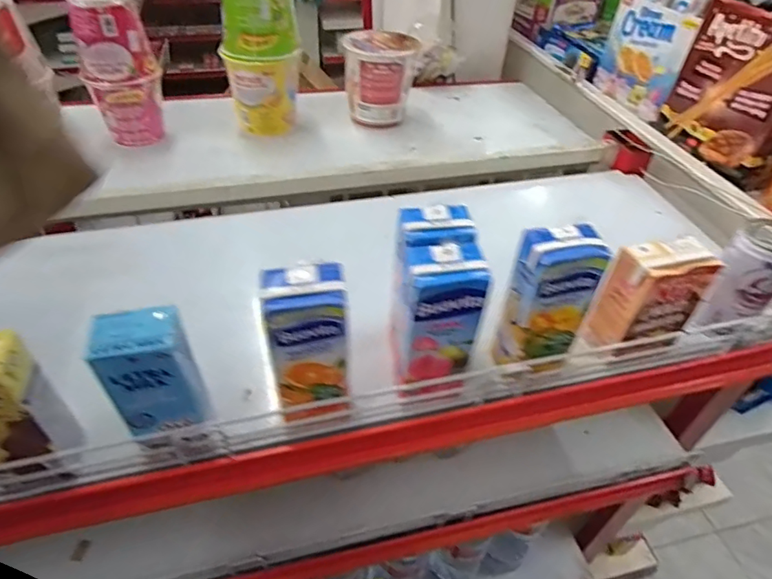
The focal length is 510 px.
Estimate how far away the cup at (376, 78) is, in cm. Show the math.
Edges: (381, 30), (381, 127)
Real span ≈ 14.1 cm
Span in the image = 127 - 30 = 97 px
Depth = focal length · real span / span in the image = 510 · 14.1 / 97 = 74.1 cm
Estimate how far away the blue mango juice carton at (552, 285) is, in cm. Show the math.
Edges: (572, 224), (536, 358)
Real span ≈ 10.4 cm
Span in the image = √((572 - 536)² + (358 - 224)²) = 139 px
Depth = focal length · real span / span in the image = 510 · 10.4 / 139 = 38.2 cm
